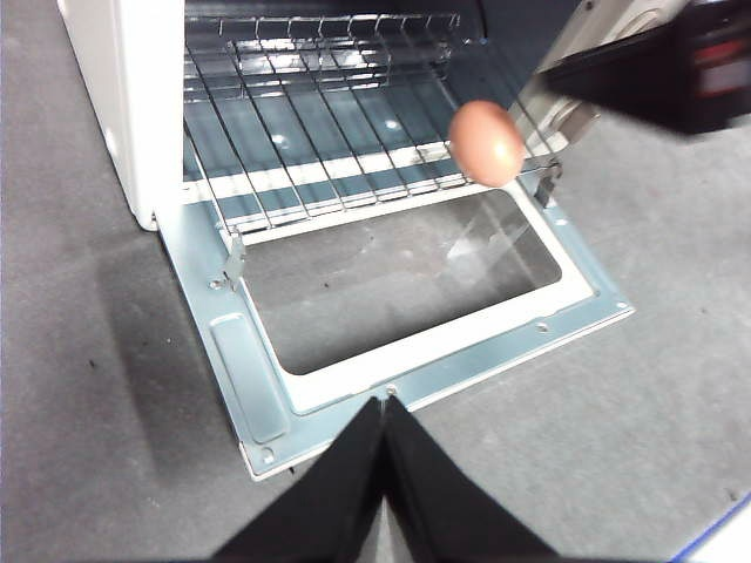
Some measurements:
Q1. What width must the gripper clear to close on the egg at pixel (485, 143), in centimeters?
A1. 4

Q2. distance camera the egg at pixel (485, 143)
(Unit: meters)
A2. 0.31

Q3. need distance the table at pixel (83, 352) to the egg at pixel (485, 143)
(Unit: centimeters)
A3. 26

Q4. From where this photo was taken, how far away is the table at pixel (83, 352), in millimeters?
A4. 298

